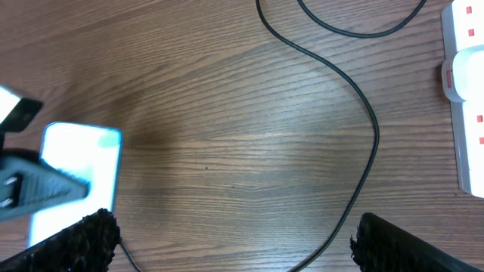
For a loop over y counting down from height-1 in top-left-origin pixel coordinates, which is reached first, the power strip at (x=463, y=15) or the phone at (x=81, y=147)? The phone
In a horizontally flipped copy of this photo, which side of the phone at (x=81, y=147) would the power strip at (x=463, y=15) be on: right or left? Left
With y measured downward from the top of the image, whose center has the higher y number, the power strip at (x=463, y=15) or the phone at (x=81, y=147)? The phone
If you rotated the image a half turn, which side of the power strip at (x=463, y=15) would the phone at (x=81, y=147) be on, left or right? Right
